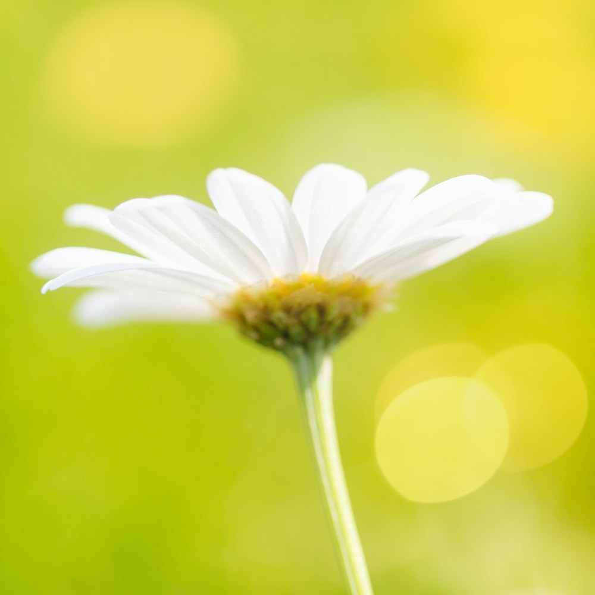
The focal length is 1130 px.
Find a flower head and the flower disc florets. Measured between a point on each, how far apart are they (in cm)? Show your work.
Flower head: pixel (281, 250), depth ≈ 8.7 cm
Flower disc florets: pixel (303, 310), depth ≈ 9.2 cm
Gap across the image ≈ 0.5 cm
Depth gap = 9.2 − 8.7 = 0.5 cm
Distance = √(gap across the image² + depth gap²) = √(0.5² + 0.5²) = 0.7 cm
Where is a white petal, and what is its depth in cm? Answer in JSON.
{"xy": [140, 279], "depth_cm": 9.1}
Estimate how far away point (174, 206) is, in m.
0.08
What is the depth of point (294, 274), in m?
0.09
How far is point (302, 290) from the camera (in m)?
0.09
